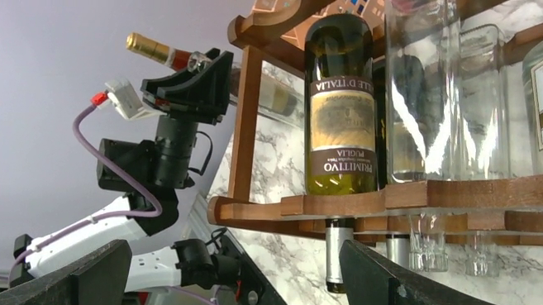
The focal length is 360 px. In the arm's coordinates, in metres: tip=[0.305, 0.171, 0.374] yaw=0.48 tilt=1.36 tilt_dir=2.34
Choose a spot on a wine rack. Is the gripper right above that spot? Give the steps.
Wine rack: at (506, 207)
Going straight down, the gripper lands at: (533, 290)
Gap right in the image ≈ 0.061 m, after correcting for the viewing angle (in raw pixels, the point is left of the landing spot)
Gap up in the image ≈ 0.024 m
Image right, in the arm's axes = (cos(yaw), sin(yaw)) = (cos(0.48), sin(0.48)) = (0.887, 0.462)
Image up, in the arm's axes = (-sin(yaw), cos(yaw)) = (-0.462, 0.887)
Move = gap right * image right + gap up * image up = 0.061 * (0.887, 0.462) + 0.024 * (-0.462, 0.887) = (0.043, 0.049) m
New position = tip + move = (0.305, 0.171) + (0.043, 0.049) = (0.348, 0.220) m
Distance to move = sqrt(0.043^2 + 0.049^2) = 0.065 m
Lined up (within 0.02 m)? 0.065 >= 0.02, so no
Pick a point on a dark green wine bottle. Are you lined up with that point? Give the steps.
Dark green wine bottle: at (340, 111)
Going straight down, the gripper lands at: (533, 290)
Gap right in the image ≈ -0.070 m
Gap up in the image ≈ 0.172 m
Image right, in the arm's axes = (cos(yaw), sin(yaw)) = (cos(0.48), sin(0.48)) = (0.887, 0.462)
Image up, in the arm's axes = (-sin(yaw), cos(yaw)) = (-0.462, 0.887)
Move = gap right * image right + gap up * image up = -0.070 * (0.887, 0.462) + 0.172 * (-0.462, 0.887) = (-0.142, 0.120) m
New position = tip + move = (0.305, 0.171) + (-0.142, 0.120) = (0.163, 0.291) m
Distance to move = sqrt((-0.142)^2 + 0.120^2) = 0.186 m
Lined up (within 0.02 m)? 0.186 >= 0.02, so no
